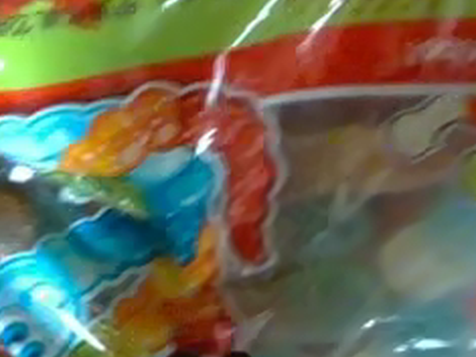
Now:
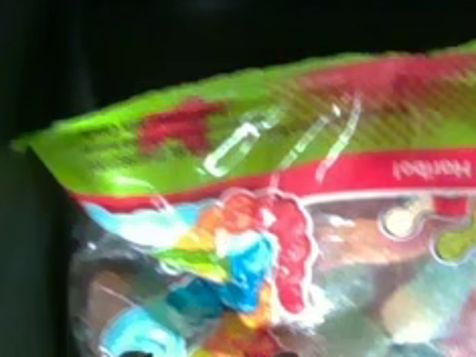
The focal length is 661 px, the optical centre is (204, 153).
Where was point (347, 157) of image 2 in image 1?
[331, 32]
